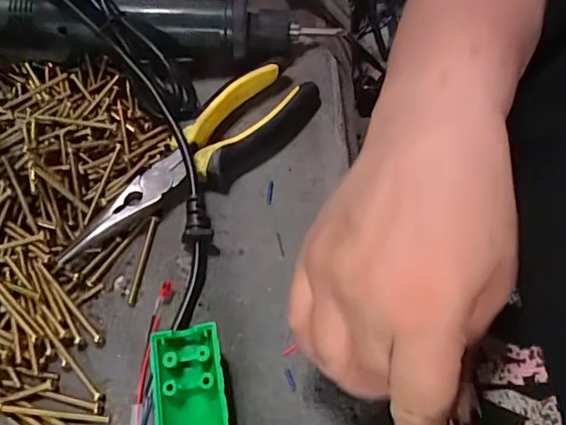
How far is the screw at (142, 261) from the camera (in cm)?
30.2
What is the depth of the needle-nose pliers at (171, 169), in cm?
32.8
